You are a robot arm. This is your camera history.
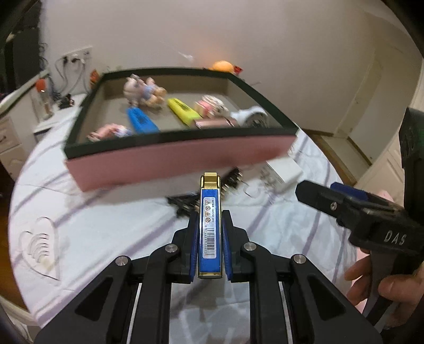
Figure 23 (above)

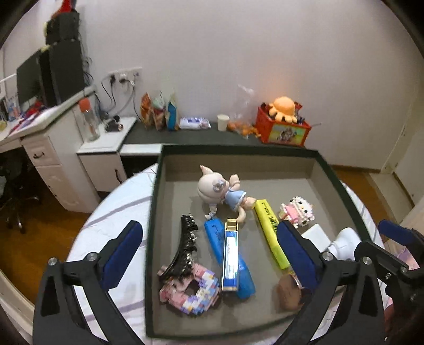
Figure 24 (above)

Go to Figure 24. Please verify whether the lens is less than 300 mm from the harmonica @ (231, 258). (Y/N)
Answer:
Y
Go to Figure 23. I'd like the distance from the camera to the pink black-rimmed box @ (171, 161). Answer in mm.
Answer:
157 mm from the camera.
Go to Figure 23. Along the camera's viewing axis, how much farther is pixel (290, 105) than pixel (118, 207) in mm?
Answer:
It's 1414 mm deeper.
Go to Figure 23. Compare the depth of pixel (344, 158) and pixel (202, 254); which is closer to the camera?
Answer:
Pretty sure it's pixel (202, 254).
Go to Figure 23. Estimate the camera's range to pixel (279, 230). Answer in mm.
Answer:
I'd estimate 155 mm.
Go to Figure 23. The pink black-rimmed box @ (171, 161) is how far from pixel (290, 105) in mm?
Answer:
1856 mm
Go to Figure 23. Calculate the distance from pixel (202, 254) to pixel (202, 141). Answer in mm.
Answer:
About 99 mm apart.
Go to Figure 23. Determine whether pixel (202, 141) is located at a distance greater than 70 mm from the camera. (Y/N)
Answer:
Y
